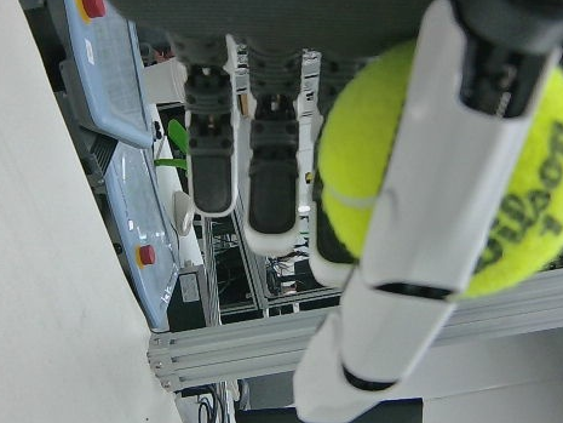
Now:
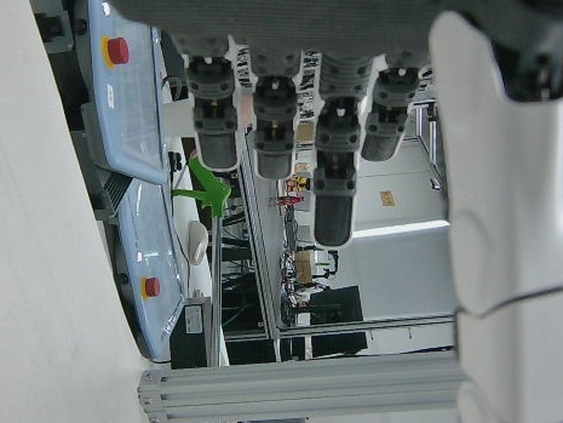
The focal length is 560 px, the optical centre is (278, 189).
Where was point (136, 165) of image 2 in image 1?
[121, 125]
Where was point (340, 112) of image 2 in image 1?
moved
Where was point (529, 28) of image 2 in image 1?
on the gripper
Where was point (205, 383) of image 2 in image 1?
[211, 342]
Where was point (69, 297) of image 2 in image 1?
[71, 260]
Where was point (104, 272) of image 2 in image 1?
[102, 235]
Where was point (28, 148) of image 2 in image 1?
[13, 103]
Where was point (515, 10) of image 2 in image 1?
on the gripper
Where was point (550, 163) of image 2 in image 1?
moved
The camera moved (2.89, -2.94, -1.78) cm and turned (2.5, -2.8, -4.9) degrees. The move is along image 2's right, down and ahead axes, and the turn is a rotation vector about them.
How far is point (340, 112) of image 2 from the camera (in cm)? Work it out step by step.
Same point in image 1: it moved, so can't triangulate
Estimated depth ~ 19.4 cm
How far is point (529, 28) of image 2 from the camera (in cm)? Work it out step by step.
Same point in image 1: it moves with the camera, so can't triangulate
Estimated depth ~ 6.9 cm
